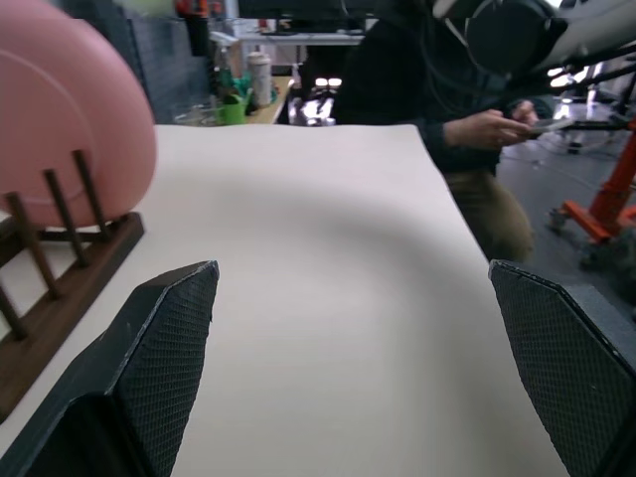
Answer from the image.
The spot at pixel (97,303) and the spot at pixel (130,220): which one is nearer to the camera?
spot at pixel (97,303)
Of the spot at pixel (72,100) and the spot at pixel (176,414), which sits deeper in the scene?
spot at pixel (72,100)
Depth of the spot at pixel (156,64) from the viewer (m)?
0.974
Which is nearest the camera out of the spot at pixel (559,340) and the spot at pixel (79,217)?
spot at pixel (559,340)
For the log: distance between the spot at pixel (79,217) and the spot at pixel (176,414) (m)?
0.298
